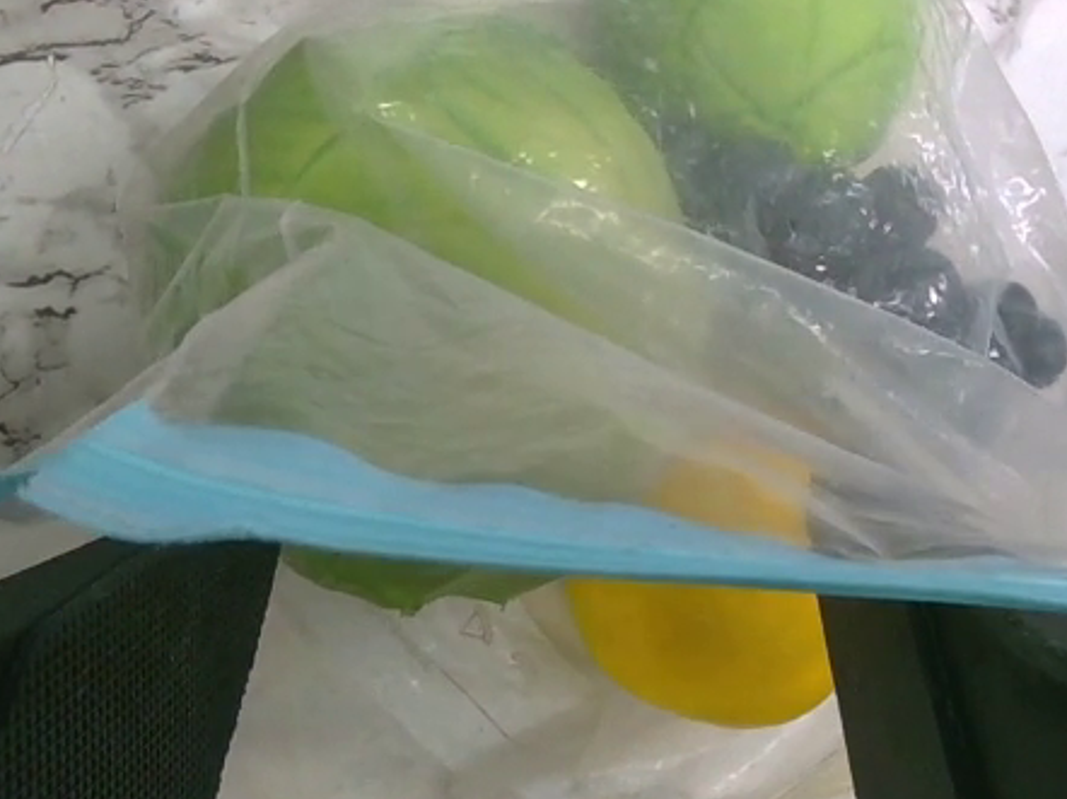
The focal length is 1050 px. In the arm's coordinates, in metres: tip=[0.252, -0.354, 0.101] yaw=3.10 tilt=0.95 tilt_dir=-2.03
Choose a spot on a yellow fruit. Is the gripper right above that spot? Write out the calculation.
Yellow fruit: at (715, 650)
Going straight down, the gripper lands at: (348, 424)
Error right in the image ≈ 0.060 m
Error up in the image ≈ -0.045 m
Image right, in the arm's axes = (cos(yaw), sin(yaw)) = (cos(3.10), sin(3.10)) = (-0.999, 0.042)
Image up, in the arm's axes = (-sin(yaw), cos(yaw)) = (-0.042, -0.999)
Move = error right × image right + error up × image up = 0.060 × (-0.999, 0.042) + (-0.045) × (-0.042, -0.999) = (-0.058, 0.047) m
New position = tip + move = (0.252, -0.354) + (-0.058, 0.047) = (0.194, -0.307) m
Distance to move = √((-0.058)² + 0.047²) = 0.075 m
Lined up (within 0.02 m)? 0.075 ≥ 0.02, so no
